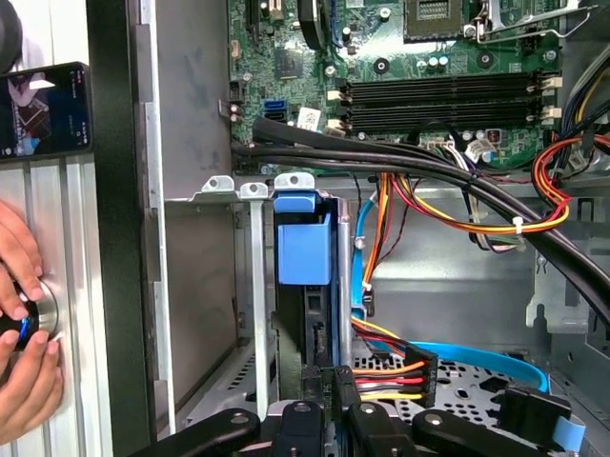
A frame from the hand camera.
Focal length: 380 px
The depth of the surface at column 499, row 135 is 10.7 inches.
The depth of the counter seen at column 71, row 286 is 14.3 inches.
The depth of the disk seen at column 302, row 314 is 6.7 inches.
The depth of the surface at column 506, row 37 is 10.6 inches.
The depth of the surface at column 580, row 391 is 9.7 inches.
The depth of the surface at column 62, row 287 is 14.4 inches.
